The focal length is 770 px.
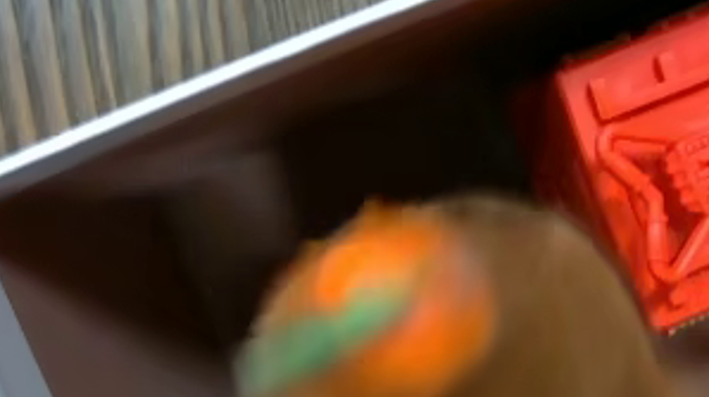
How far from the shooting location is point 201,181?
0.620 ft

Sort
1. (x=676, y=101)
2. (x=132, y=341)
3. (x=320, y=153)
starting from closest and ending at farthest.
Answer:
(x=676, y=101), (x=132, y=341), (x=320, y=153)

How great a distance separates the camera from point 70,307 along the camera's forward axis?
0.128 metres

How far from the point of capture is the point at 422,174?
0.184 m

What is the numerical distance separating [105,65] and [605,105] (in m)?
0.121

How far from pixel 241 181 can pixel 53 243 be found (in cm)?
6.0

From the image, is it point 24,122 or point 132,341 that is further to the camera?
point 24,122

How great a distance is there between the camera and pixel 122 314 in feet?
0.475

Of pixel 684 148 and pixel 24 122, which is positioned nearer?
pixel 684 148

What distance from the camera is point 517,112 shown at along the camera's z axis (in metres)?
0.169

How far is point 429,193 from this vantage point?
0.184m

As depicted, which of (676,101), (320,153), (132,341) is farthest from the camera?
(320,153)

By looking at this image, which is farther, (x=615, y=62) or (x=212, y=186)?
(x=212, y=186)

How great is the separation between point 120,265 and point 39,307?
36 mm

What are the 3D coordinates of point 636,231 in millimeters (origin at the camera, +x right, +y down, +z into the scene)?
(46, 5, 122)

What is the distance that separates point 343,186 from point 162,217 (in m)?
0.044

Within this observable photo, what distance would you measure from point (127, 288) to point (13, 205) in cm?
3.5

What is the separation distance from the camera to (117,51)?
190 millimetres

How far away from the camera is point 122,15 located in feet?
0.622

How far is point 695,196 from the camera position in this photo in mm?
117

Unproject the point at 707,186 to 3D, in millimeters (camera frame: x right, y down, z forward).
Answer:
(56, -2, 117)

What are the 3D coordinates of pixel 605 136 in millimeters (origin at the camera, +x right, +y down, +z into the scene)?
(40, -10, 121)

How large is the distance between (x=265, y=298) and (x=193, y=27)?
0.216ft
